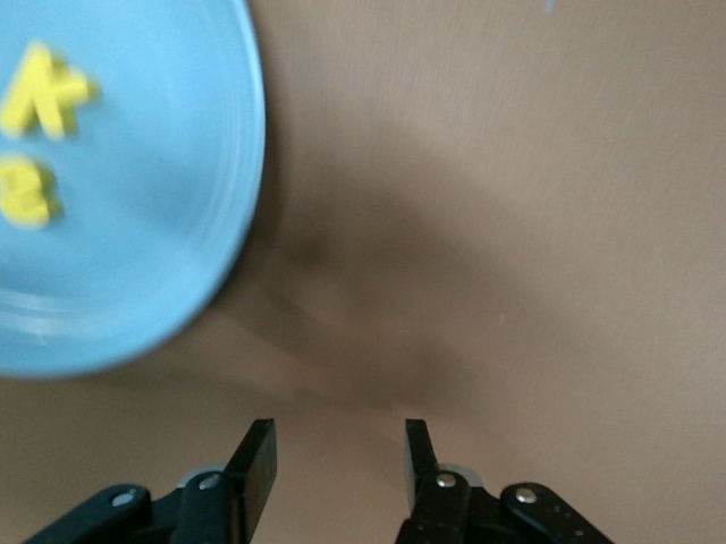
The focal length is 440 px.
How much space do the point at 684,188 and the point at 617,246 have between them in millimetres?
32

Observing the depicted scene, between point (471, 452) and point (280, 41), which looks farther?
point (471, 452)

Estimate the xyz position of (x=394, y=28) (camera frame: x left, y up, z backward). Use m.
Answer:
(-0.010, 0.088, -0.155)

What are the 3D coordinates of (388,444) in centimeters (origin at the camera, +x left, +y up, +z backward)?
(-1.0, -7.9, -20.7)

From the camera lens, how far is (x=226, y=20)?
0.140 meters

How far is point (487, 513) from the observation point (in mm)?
108

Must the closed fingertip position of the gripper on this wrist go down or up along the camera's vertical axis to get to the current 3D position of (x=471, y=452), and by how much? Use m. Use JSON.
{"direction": "down", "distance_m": 0.021}

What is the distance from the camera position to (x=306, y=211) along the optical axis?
17.5 cm

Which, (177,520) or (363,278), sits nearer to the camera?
(177,520)

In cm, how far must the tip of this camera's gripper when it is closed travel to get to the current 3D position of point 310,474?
6.2

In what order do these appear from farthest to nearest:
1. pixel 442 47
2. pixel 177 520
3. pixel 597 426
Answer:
pixel 597 426 > pixel 442 47 > pixel 177 520

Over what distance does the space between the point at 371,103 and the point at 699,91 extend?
11.8 cm

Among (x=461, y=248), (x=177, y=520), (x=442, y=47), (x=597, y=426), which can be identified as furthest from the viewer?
(x=597, y=426)

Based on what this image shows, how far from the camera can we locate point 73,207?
0.172 m

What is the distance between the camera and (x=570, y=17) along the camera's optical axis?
5.98 inches

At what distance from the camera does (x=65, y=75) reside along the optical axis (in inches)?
6.20

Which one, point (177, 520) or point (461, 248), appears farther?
point (461, 248)

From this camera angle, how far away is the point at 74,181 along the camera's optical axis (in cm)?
16.9

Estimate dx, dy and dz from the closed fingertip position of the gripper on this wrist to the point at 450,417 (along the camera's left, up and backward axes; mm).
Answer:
(-49, -2, -37)

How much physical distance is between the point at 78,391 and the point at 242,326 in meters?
0.088

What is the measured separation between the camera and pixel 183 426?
20.8cm

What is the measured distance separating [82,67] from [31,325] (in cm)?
10.4

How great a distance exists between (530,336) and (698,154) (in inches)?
3.65

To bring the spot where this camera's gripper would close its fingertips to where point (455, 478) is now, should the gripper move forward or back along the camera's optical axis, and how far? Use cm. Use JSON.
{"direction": "back", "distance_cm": 4.9}

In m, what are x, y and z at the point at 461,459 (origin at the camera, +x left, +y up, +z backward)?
(-0.045, -0.087, -0.208)

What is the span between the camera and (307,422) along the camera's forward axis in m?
0.205
